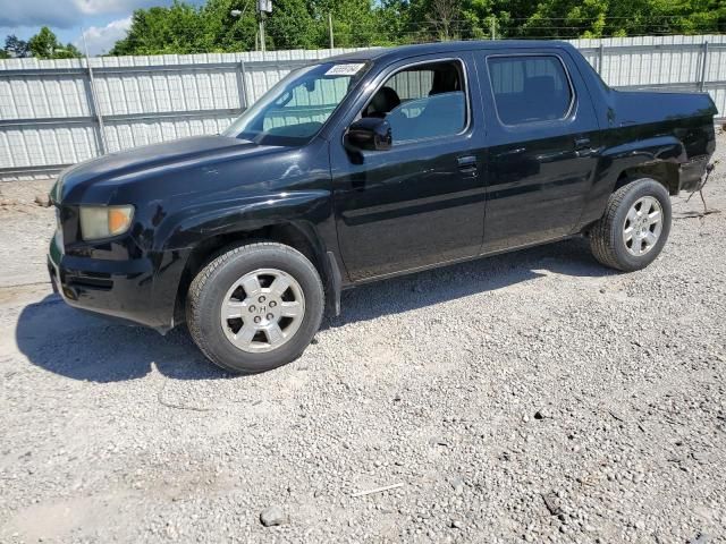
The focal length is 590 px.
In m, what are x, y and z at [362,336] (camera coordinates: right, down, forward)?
(0.00, 0.46, 4.24)

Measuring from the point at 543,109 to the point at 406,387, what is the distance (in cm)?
247

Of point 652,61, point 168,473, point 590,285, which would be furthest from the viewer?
point 652,61

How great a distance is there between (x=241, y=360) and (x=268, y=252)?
0.69m

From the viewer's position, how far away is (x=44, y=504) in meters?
2.62

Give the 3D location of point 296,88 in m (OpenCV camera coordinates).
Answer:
(-0.51, -1.40, 4.49)

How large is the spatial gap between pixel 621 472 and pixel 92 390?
9.79 ft

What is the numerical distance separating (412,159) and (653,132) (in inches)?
96.4

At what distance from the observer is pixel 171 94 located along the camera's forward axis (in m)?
12.4

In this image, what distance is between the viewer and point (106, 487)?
107 inches

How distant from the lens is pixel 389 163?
12.6ft

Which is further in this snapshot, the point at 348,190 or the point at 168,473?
the point at 348,190

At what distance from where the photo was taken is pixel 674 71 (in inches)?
604

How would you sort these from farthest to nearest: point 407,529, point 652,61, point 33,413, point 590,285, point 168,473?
point 652,61 > point 590,285 > point 33,413 > point 168,473 > point 407,529

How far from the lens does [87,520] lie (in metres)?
2.52

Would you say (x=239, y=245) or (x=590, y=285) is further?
(x=590, y=285)

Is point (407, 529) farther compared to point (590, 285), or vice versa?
point (590, 285)

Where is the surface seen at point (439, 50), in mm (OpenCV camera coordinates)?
(545, -1578, 4180)

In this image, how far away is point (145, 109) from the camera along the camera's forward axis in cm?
1227

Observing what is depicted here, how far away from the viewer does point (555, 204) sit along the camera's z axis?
462 centimetres

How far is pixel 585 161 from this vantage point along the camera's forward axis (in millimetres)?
4641

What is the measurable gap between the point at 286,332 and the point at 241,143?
4.41 feet

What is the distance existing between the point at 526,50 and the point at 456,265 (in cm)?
200
